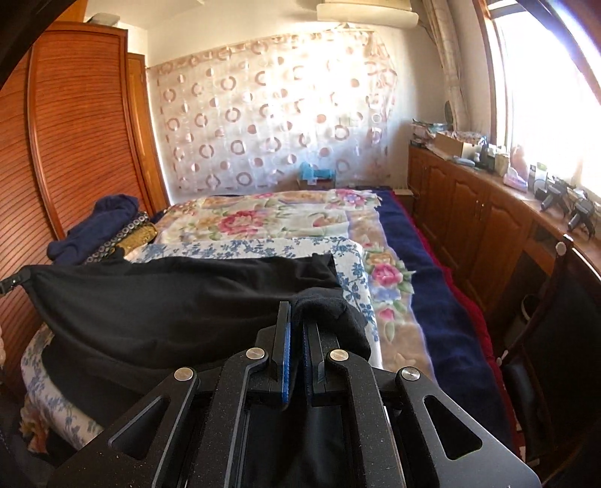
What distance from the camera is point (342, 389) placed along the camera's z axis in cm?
6.3

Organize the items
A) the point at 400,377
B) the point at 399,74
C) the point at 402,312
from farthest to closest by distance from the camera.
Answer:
the point at 399,74 → the point at 402,312 → the point at 400,377

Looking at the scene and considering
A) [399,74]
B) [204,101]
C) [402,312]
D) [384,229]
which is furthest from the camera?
[204,101]

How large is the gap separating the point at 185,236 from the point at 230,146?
1.216 m

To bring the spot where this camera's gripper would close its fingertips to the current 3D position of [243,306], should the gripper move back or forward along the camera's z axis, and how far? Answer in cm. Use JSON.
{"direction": "forward", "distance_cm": 15.3}

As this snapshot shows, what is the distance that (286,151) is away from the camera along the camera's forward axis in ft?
6.424

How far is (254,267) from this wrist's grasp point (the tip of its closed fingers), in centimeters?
24.4

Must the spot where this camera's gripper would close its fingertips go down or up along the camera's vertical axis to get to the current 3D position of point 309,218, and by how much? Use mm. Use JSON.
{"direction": "up", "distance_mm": 190}

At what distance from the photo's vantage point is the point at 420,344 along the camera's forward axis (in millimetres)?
481

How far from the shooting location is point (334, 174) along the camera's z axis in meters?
1.930

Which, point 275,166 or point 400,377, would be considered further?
point 275,166

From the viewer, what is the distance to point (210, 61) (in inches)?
58.23

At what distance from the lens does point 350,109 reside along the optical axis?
168.4 centimetres

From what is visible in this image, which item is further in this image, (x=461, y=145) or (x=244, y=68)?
(x=244, y=68)

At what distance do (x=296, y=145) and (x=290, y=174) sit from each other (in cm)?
28.7

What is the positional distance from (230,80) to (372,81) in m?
1.237

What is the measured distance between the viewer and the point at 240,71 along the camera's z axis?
1551 millimetres

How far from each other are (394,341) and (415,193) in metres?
1.770

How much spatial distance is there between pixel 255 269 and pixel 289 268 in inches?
2.18

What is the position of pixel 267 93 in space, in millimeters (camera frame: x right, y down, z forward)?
(-228, -1351, 1669)

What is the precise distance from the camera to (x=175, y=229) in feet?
3.840

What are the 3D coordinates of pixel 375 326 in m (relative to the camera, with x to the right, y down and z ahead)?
(0.100, 0.095, 0.263)

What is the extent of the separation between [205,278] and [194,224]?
3.216ft

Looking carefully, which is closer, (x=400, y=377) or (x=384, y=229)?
(x=400, y=377)

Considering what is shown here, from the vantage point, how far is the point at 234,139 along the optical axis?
190.6cm

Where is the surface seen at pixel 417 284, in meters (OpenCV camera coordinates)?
(0.402, 0.116, 0.674)

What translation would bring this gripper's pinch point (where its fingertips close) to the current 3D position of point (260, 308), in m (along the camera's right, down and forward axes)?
(-0.041, 0.035, 0.143)
